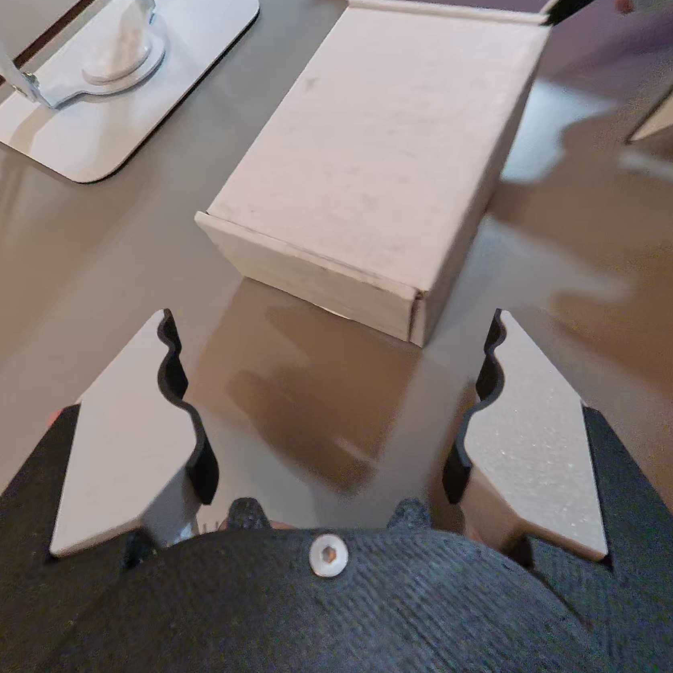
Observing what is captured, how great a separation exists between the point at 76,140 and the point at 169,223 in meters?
0.129

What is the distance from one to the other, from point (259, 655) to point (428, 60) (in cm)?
20.9

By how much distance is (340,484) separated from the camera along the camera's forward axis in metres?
0.149

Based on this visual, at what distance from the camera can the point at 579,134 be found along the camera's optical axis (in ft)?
0.621

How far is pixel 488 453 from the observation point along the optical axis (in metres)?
0.071

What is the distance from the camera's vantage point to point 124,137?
0.247 meters

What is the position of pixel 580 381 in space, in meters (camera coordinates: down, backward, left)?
(0.021, -0.147, -0.110)

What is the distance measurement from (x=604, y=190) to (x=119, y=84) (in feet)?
1.170

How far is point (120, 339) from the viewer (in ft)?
0.633

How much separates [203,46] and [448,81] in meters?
0.240

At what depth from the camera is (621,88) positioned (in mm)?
195

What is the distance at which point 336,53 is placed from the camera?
164 millimetres

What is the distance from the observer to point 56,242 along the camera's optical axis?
227 mm

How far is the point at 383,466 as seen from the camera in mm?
149

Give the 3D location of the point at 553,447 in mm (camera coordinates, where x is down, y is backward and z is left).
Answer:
(25, -72, -48)

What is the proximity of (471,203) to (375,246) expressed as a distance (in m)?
0.042

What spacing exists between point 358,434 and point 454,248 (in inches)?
3.68

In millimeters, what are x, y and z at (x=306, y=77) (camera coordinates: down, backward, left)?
(-130, -162, 15)
